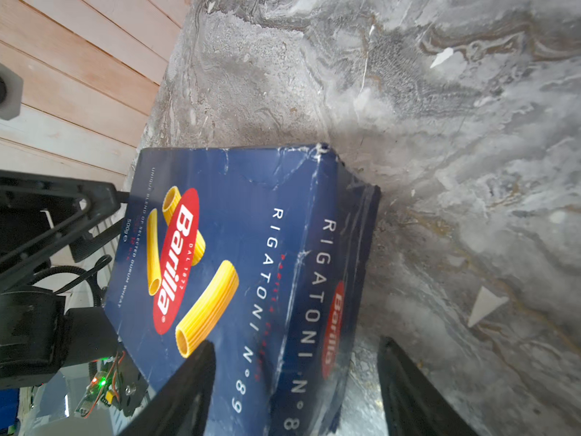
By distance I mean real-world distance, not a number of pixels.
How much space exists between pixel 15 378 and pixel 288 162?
0.33 metres

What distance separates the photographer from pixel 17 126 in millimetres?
418

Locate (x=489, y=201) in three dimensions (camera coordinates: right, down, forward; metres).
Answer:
(0.097, -0.007, 0.118)

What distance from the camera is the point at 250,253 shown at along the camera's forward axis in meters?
0.11

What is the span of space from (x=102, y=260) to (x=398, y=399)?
0.44m

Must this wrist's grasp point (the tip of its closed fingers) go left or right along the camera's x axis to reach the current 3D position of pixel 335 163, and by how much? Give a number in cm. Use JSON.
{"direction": "right", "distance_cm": 1.9}

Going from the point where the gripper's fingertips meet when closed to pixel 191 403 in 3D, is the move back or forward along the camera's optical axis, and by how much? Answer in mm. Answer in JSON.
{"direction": "back", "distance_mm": 23}

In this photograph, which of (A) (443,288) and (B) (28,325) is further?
(B) (28,325)

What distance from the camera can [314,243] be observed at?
9.5 centimetres

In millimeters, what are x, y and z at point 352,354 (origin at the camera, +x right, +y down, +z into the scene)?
(37, 76, 146)

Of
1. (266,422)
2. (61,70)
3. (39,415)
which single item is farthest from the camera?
(39,415)

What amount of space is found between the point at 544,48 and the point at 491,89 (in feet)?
0.08

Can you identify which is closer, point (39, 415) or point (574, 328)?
point (574, 328)

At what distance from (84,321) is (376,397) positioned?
33.4 cm

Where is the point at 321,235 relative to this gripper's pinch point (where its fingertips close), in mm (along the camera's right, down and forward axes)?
(13, -42, 1)

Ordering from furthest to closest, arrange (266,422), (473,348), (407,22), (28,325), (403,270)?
(28,325) > (407,22) > (403,270) > (473,348) > (266,422)

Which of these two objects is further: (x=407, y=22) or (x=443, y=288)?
(x=407, y=22)

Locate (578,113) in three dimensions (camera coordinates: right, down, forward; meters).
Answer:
(0.125, -0.042, 0.104)

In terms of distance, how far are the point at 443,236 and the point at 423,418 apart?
8.7 centimetres

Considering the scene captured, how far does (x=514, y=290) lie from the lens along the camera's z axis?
107 millimetres

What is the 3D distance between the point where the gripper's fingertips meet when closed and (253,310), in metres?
0.02

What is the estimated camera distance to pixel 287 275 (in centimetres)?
9.7

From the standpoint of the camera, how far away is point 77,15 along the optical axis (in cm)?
40.8

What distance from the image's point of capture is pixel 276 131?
0.740 feet

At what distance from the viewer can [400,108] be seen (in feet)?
0.51

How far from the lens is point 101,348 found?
297 mm
